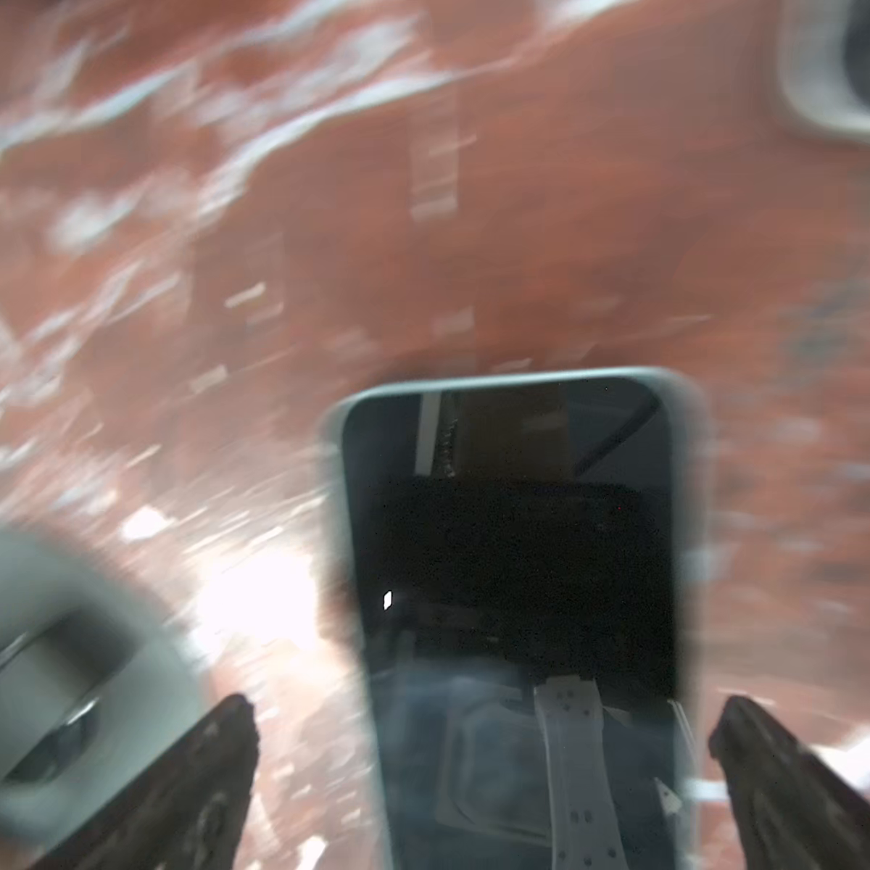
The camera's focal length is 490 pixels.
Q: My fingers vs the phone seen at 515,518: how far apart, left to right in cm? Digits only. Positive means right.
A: 0.9
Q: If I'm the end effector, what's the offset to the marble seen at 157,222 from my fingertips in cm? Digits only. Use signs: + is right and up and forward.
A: -6.4, 8.0, 4.6
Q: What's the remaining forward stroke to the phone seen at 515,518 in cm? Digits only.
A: 2.7
